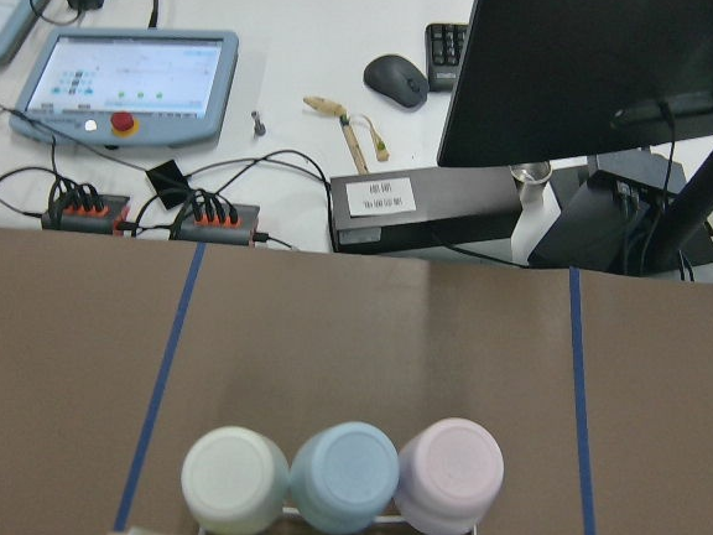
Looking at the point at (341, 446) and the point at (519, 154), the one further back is the point at (519, 154).
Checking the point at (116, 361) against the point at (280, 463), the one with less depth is the point at (280, 463).
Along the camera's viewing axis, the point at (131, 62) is 33.9 inches out.
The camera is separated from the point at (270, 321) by 22.8 inches.
